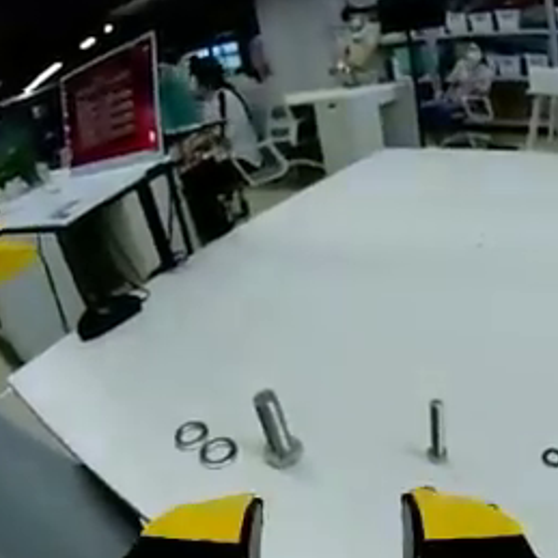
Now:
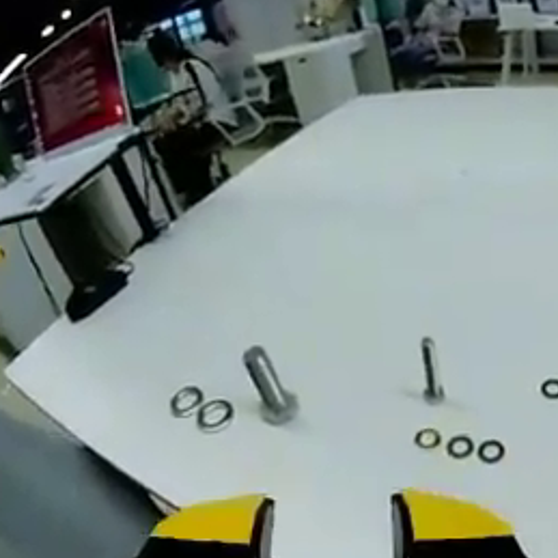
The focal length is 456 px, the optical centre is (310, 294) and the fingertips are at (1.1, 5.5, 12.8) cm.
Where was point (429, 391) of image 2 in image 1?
[433, 450]
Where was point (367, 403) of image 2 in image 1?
[371, 456]
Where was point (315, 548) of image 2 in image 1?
out of view
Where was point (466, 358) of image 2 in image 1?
[471, 421]
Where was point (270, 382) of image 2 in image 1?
[277, 426]
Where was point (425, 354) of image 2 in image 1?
[432, 414]
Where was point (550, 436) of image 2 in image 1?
[548, 501]
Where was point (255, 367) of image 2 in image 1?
[264, 410]
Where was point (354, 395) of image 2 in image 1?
[358, 446]
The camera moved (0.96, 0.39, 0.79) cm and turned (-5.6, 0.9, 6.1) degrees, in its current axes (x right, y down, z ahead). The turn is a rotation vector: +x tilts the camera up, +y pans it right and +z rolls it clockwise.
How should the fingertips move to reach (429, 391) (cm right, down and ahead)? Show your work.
In image 1: (433, 450)
Lens distortion: too large to triangulate
Depth by eye ≈ 33.4 cm
Right of the camera ≈ 9.1 cm
Down from the camera ≈ 7.4 cm
From the fingertips = (right, down, depth) − fingertips = (9.1, 7.4, 33.4) − (1.1, 5.5, 12.8) = (8.0, 1.9, 20.6) cm
If I closed now, would that point be between the fingertips? no
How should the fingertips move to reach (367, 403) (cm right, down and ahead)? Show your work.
In image 1: (371, 456)
Lens distortion: small
With the camera's turn undone = (371, 456) rotated by (5.6, -0.9, -6.1) degrees = (376, 400)
Shift in x = 376 − 367 = 9 px, too small to triangulate
Depth by eye ≈ 35.6 cm
Right of the camera ≈ 4.5 cm
Down from the camera ≈ 8.8 cm
From the fingertips = (right, down, depth) − fingertips = (4.5, 8.8, 35.6) − (1.1, 5.5, 12.8) = (3.4, 3.3, 22.8) cm
If I closed now, would that point be between the fingertips? no
